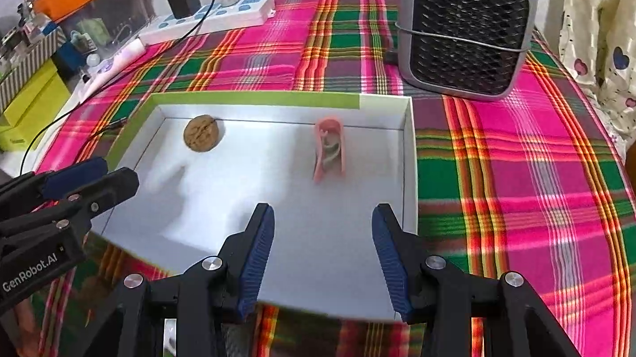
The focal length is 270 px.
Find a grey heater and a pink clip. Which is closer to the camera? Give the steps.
Grey heater: pixel (467, 3), depth ≈ 16.0 cm
Pink clip: pixel (328, 129), depth ≈ 19.8 cm
Depths: 16.0 < 19.8
Closer to the camera: grey heater
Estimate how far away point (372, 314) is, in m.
0.130
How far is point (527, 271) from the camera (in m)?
0.126
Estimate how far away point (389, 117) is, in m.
0.202
